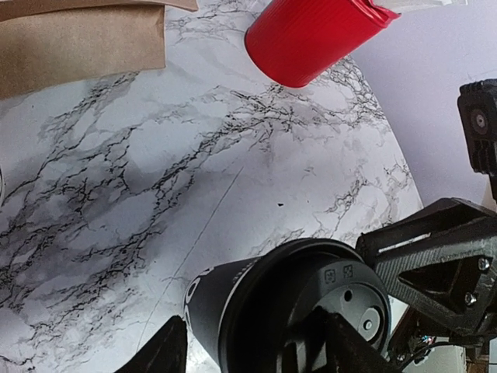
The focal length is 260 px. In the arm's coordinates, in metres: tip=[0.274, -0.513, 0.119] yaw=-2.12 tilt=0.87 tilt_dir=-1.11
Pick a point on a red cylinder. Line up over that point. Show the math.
Red cylinder: pixel (297, 38)
Where the gripper would land: (255, 328)
Error right in the picture ≈ 0.082 m
Error up in the picture ≈ 0.236 m
Picture right, in the arm's axes = (cos(yaw), sin(yaw)) = (cos(-2.12), sin(-2.12)) = (-0.522, -0.853)
Picture up, in the arm's axes = (-sin(yaw), cos(yaw)) = (0.853, -0.522)
Move = error right × picture right + error up × picture up = 0.082 × (-0.522, -0.853) + 0.236 × (0.853, -0.522) = (0.159, -0.193) m
Goal = tip + move = (0.274, -0.513) + (0.159, -0.193) = (0.433, -0.706) m
Distance to move = √(0.159² + (-0.193)²) = 0.250 m
Lined up before the move (within 0.02 m)? 0.250 ≥ 0.02, so no
